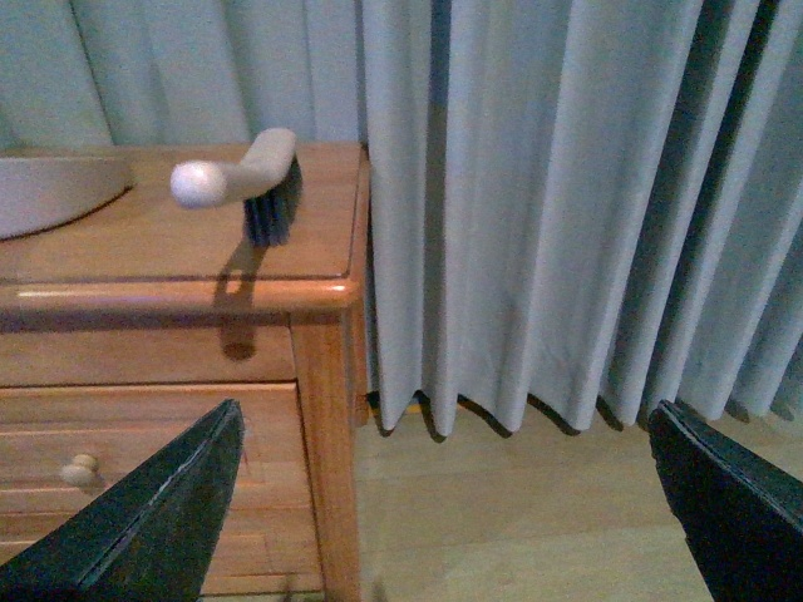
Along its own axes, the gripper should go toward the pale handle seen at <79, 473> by 27.8 cm to the left and 25.8 cm down.
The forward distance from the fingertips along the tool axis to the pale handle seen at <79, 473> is 21.2 cm.
